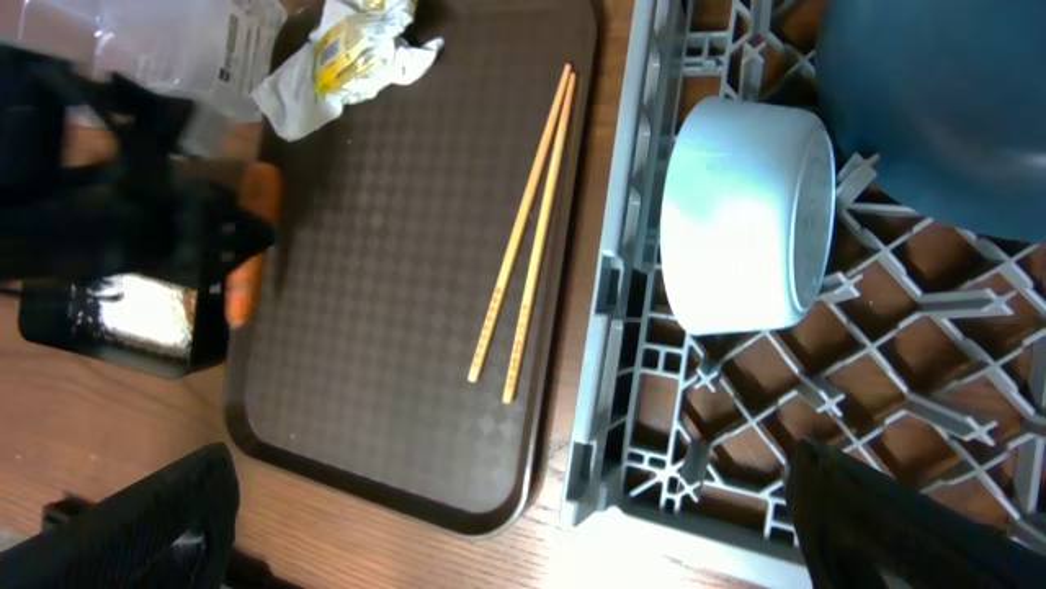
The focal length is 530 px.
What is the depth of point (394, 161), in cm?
43.4
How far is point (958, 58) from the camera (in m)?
0.211
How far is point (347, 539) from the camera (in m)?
0.438
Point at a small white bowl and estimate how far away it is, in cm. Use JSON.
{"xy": [749, 182], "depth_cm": 21.0}
